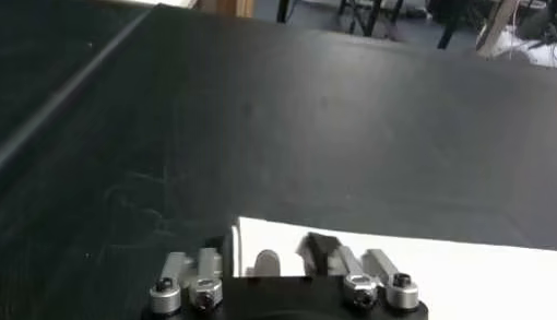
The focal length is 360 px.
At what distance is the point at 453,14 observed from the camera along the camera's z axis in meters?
2.238

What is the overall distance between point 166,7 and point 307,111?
30.9 cm

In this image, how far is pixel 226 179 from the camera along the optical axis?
0.898 feet

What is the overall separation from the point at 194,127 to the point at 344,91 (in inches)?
7.28

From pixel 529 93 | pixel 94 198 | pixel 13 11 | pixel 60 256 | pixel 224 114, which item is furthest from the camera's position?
pixel 529 93

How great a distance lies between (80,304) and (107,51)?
0.302 meters

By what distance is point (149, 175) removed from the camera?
0.859 ft

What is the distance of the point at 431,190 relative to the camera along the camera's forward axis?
1.007 feet

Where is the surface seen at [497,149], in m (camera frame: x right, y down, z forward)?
(0.221, -0.011, 0.374)

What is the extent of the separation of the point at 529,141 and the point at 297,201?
286 mm

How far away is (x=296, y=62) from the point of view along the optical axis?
448 mm

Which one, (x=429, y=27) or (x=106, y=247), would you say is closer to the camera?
(x=106, y=247)

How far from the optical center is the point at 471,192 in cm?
31.3

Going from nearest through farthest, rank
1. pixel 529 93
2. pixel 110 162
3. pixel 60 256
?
pixel 60 256
pixel 110 162
pixel 529 93

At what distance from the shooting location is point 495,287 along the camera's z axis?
9.99 inches

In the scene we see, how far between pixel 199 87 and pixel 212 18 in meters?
0.201

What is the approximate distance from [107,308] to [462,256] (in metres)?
0.237

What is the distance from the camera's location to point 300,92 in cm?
39.5

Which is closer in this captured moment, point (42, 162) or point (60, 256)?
point (60, 256)

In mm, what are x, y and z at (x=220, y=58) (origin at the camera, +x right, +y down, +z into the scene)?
(-70, -121, 426)

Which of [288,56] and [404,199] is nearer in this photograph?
[404,199]

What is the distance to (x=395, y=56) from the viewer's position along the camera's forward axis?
51.5cm

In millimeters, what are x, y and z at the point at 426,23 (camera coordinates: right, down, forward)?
(1378, -1274, 3413)
